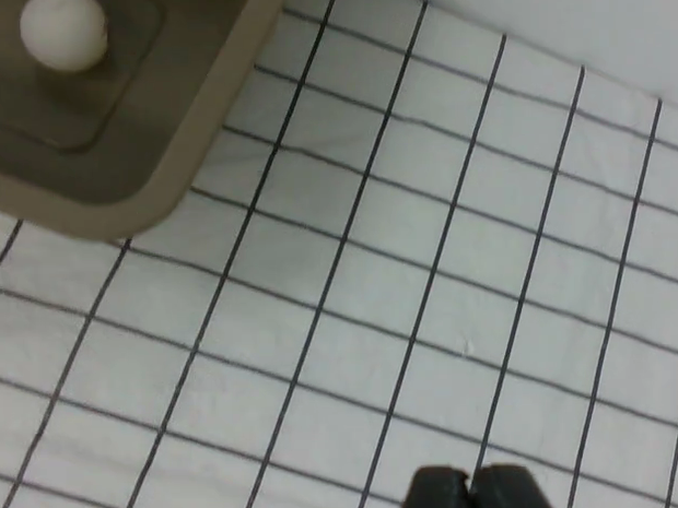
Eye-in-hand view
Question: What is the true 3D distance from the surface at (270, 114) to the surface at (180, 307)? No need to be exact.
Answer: approx. 11 cm

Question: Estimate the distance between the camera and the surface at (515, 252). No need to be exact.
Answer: approx. 50 cm

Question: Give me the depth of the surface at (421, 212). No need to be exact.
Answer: approx. 51 cm

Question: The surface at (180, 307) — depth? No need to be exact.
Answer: approx. 47 cm

